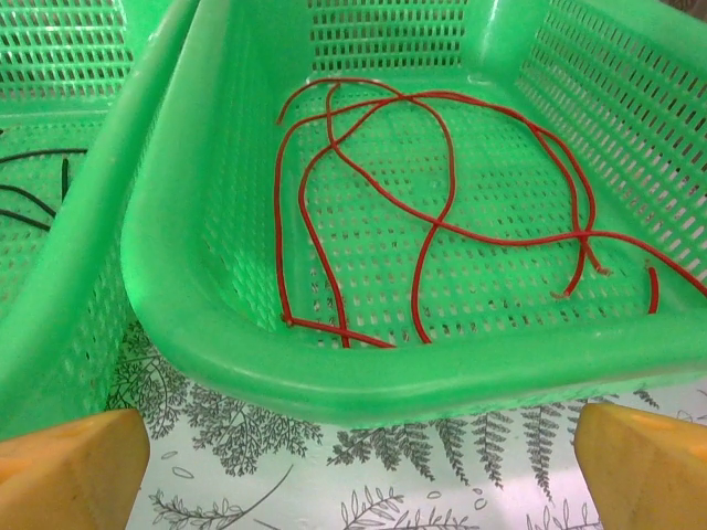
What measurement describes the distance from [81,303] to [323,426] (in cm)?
10.5

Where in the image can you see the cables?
(442, 224)

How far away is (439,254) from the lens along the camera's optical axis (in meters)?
0.239

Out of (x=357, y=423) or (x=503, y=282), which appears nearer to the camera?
(x=357, y=423)

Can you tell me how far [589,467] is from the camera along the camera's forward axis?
0.090 meters

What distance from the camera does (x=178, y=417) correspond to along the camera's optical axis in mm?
177

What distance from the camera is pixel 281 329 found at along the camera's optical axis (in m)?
0.199

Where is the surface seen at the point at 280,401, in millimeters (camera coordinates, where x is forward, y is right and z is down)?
(89, -16, 28)

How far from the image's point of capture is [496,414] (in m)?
0.179

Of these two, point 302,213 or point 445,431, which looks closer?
point 445,431

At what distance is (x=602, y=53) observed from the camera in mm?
271

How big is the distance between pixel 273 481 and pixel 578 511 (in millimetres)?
112

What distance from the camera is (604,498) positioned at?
0.085 metres

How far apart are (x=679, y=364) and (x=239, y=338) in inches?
4.07

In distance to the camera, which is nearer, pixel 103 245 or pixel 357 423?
pixel 357 423

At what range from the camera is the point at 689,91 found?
0.705ft

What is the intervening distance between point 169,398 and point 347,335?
3.19 inches

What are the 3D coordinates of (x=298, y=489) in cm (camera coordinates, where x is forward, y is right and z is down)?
(15.9, -2.1, 8.3)
